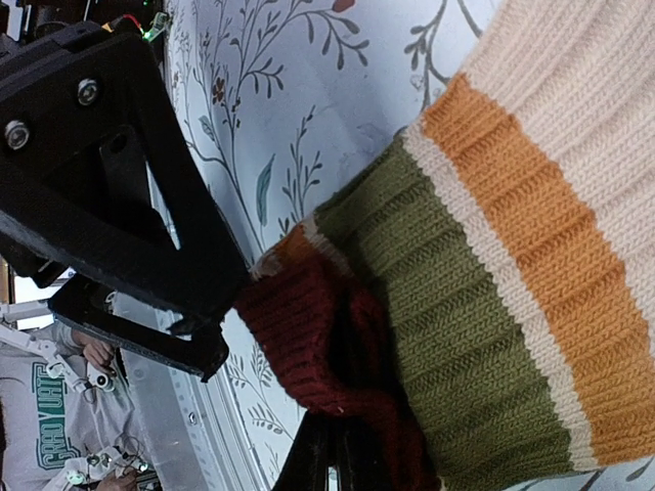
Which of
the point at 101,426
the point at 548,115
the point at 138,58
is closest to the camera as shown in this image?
the point at 548,115

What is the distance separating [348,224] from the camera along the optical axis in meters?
0.09

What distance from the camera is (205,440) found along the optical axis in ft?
0.73

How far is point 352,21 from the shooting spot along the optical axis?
0.10 meters

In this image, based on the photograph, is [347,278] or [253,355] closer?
[347,278]

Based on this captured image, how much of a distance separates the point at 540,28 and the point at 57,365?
1.06 meters

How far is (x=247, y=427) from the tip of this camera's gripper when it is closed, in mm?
101

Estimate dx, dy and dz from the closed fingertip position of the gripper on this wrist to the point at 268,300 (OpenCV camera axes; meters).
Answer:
(-0.019, -0.036, 0.004)

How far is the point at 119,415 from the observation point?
28.58 inches

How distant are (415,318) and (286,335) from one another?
0.116 ft

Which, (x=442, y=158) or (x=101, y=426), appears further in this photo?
(x=101, y=426)

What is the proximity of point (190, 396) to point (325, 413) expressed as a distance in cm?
19.2

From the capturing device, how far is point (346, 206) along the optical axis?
0.299ft

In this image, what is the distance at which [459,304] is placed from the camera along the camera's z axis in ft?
0.23

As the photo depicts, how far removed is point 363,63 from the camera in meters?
0.10

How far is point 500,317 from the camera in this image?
64mm

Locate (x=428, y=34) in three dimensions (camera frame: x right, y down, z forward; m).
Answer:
(0.026, -0.055, 0.078)

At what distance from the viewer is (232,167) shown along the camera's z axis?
0.517ft

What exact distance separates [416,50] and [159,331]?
0.12 metres

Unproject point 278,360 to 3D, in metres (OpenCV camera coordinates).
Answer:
(-0.014, 0.033, 0.093)

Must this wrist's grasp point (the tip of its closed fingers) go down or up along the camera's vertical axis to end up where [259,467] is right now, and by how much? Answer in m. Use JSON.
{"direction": "down", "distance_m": 0.073}

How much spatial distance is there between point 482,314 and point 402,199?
3.1cm

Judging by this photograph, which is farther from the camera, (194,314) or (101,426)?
(101,426)

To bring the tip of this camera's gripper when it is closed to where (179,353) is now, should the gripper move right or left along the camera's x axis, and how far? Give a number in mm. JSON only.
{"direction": "left", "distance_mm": 55}

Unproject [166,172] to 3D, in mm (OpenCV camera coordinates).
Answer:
(-38, -16, 74)

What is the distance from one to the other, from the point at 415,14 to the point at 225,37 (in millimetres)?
126

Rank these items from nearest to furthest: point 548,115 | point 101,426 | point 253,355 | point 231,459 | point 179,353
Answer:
1. point 548,115
2. point 179,353
3. point 253,355
4. point 231,459
5. point 101,426
